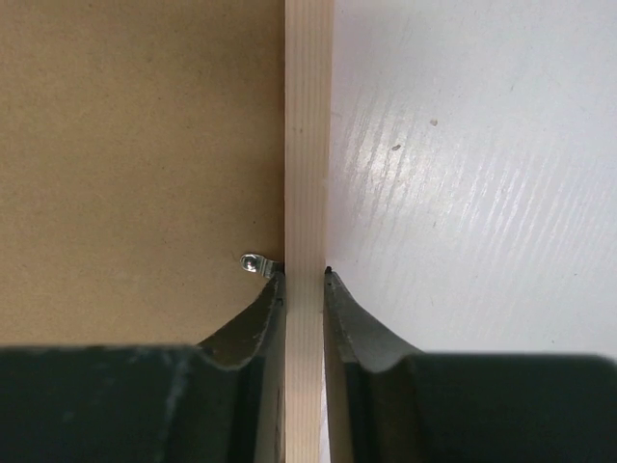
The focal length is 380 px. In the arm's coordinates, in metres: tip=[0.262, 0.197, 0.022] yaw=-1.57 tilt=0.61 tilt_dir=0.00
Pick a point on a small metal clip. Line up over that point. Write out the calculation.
Small metal clip: pixel (254, 262)
Going straight down, the gripper lands at: (307, 284)
Error right in the image ~ -0.022 m
Error up in the image ~ 0.007 m
Image right, in the arm's axes = (cos(yaw), sin(yaw)) = (cos(-1.57), sin(-1.57)) = (0.001, -1.000)
Image up, in the arm's axes = (-sin(yaw), cos(yaw)) = (1.000, 0.001)
Move = error right * image right + error up * image up = -0.022 * (0.001, -1.000) + 0.007 * (1.000, 0.001) = (0.007, 0.022) m
Target = tip + move = (0.262, 0.197) + (0.007, 0.022) = (0.269, 0.219) m
Length of the move = sqrt(0.007**2 + 0.022**2) = 0.023 m
Lined up before moving (within 0.02 m)? 0.023 >= 0.02, so no
